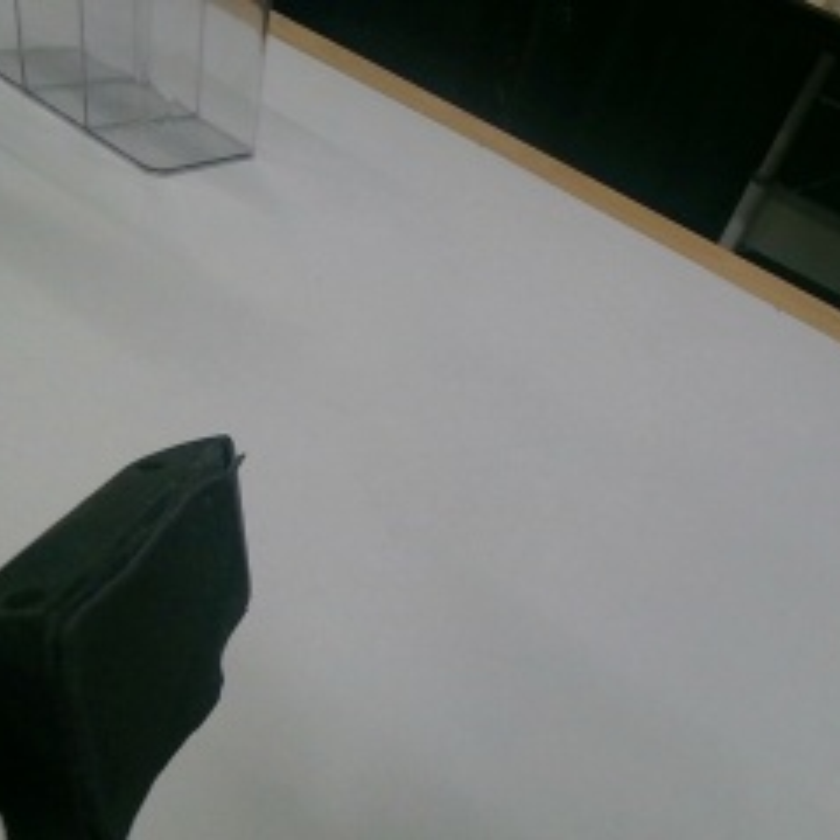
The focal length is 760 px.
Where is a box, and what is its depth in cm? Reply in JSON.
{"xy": [127, 82], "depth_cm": 29.6}
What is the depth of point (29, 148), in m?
0.30
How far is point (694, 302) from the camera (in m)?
0.38
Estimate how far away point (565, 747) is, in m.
0.18
